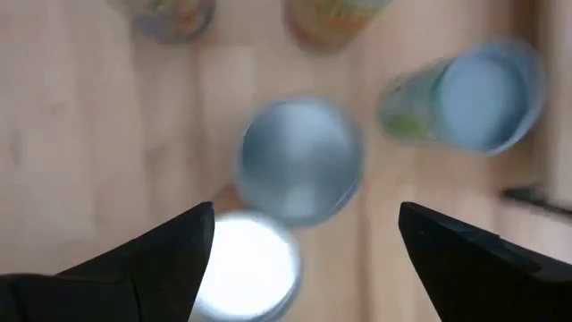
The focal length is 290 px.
In camera coordinates, the point at (226,55) has a depth of 227 mm.
Between the point at (263,36) and the point at (420,100), the one more in the foreground is the point at (420,100).
The real-world distance between the point at (202,198) and the point at (226,55) is approximately 117 mm.
The camera is separated from the point at (202,198) by 240 mm.
